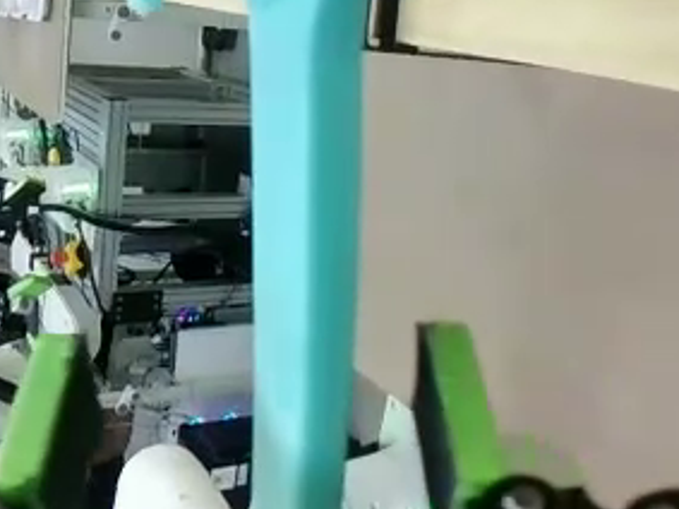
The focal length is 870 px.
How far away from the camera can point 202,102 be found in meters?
2.402

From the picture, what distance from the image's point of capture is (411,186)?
89.1 cm

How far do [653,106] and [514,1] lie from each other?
1.290 ft

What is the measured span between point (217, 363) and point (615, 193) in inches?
81.39

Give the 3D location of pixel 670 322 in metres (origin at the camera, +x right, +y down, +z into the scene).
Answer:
(0.252, 0.056, 0.626)

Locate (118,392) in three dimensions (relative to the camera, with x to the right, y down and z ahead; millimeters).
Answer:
(-678, 440, 2619)

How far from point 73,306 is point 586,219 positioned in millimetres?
1983

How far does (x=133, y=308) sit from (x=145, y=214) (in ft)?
1.248

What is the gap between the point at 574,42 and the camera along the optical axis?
25.8cm

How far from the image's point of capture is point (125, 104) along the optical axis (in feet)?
7.125

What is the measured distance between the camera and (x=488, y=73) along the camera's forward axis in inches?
30.67

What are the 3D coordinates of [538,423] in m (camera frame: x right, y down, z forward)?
(0.179, 0.152, 0.751)

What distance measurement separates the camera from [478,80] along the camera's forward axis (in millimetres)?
791

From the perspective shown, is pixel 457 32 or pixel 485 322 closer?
pixel 457 32

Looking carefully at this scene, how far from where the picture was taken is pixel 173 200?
7.689 ft

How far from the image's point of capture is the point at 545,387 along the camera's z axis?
0.743 m

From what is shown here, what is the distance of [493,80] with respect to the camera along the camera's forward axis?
2.532 feet

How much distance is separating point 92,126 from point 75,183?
0.547 ft

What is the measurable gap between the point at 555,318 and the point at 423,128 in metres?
0.247
